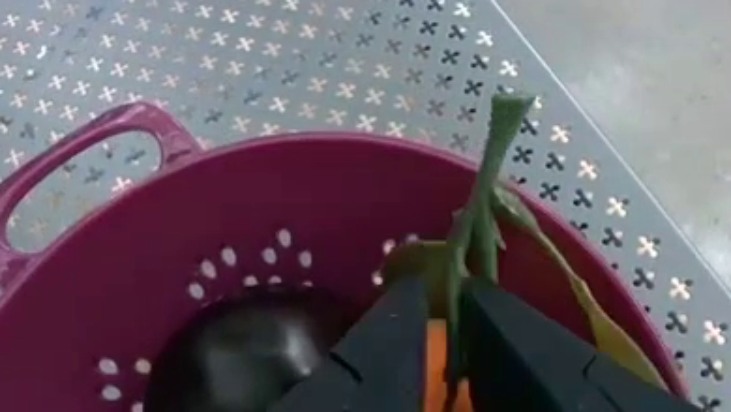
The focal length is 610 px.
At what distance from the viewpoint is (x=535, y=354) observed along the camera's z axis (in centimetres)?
7.4

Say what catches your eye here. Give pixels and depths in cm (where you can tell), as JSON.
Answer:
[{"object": "dark ball", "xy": [242, 354]}, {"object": "thin green stem", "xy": [480, 220], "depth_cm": 11.8}]

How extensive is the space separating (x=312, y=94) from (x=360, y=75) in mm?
19

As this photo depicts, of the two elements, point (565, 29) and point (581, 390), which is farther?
point (565, 29)

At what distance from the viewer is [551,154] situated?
0.678 feet

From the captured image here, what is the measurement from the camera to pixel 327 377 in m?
0.07

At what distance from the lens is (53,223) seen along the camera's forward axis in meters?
0.22

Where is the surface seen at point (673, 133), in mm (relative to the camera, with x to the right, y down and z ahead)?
(640, -149, 1232)

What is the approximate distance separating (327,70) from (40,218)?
115 mm

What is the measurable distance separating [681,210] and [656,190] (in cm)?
6.1

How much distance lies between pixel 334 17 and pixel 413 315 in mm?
178

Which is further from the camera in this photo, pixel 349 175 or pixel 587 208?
pixel 587 208

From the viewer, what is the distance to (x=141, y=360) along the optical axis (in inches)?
6.02

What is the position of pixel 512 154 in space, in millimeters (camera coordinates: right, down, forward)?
(51, -18, 208)

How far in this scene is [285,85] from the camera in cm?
23.1

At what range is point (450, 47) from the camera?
0.23m

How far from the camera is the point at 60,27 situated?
256 mm

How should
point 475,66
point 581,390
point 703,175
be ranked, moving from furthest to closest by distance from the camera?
1. point 703,175
2. point 475,66
3. point 581,390
